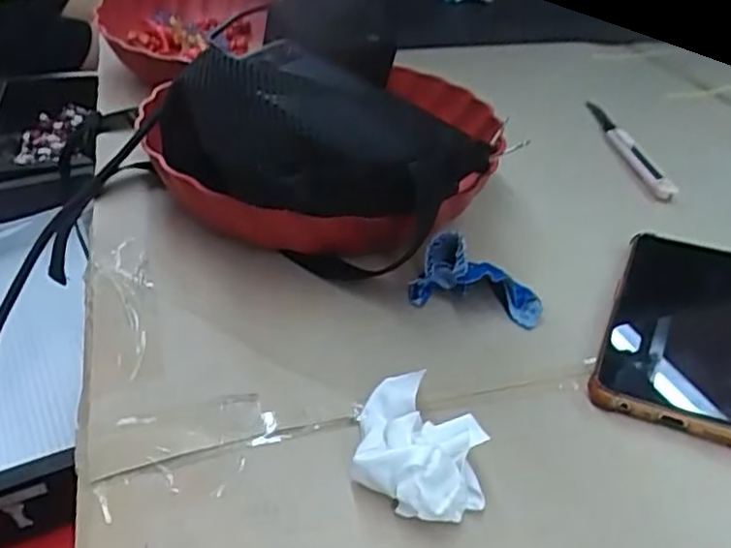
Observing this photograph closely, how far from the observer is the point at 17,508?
532mm

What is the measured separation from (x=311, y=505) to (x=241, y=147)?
0.630ft

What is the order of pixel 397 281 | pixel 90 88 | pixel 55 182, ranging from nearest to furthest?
pixel 397 281, pixel 55 182, pixel 90 88

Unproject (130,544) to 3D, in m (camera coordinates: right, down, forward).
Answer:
(-0.092, 0.106, 0.279)

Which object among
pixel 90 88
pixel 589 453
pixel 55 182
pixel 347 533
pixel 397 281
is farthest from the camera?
pixel 90 88

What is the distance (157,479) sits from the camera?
0.305 meters

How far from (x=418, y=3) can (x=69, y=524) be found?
65.9 cm

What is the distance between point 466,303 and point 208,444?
0.161m

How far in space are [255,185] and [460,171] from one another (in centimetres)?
11.3

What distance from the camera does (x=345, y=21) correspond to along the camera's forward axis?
1.621ft

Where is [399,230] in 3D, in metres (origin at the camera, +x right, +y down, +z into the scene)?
(0.019, -0.024, 0.397)

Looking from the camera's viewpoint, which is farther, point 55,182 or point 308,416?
point 55,182

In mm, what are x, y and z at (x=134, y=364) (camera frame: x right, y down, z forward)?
(-116, 45, 356)

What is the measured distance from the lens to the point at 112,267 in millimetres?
412

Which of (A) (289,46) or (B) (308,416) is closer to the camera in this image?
(B) (308,416)

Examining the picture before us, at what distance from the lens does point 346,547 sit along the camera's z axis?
274 millimetres

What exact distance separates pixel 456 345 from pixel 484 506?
10.3cm

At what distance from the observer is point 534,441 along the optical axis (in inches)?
12.75

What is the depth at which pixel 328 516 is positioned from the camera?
284 mm

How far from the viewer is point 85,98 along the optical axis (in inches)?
39.92

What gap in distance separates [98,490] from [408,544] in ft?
0.436

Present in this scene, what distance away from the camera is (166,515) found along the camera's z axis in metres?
0.290

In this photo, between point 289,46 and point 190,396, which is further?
point 289,46
